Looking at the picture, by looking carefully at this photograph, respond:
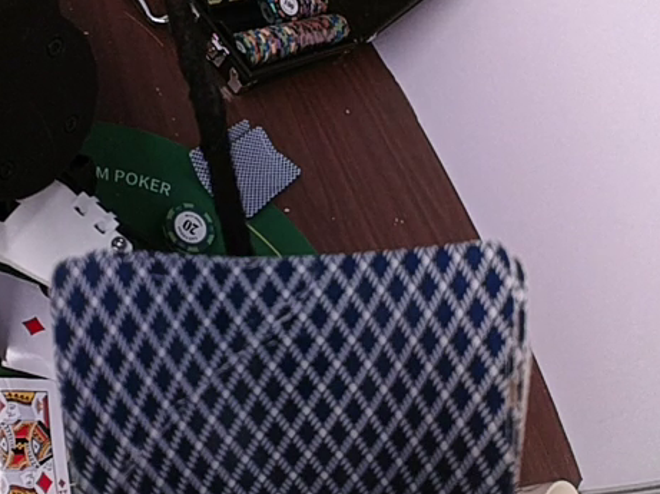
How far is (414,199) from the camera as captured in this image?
571 millimetres

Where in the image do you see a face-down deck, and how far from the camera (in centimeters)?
(297, 415), 5.1 centimeters

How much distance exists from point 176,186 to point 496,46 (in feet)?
1.42

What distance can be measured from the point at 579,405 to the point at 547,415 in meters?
0.05

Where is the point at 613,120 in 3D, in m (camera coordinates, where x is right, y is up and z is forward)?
(0.332, 0.144, 0.488)

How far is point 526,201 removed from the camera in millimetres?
588

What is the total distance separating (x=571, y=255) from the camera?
22.21 inches

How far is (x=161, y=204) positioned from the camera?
0.36m

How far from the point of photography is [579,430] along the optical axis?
60.3 centimetres

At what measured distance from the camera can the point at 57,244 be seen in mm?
187

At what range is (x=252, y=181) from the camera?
16.57 inches

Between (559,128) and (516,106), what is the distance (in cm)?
6.2

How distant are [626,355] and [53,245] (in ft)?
2.07

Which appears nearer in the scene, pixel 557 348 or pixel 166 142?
pixel 166 142

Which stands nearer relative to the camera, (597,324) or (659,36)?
(659,36)

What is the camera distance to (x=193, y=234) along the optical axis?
1.170 feet

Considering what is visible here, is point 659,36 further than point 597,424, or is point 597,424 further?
point 597,424

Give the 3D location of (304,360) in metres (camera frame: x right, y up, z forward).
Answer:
(-0.003, -0.012, 0.051)
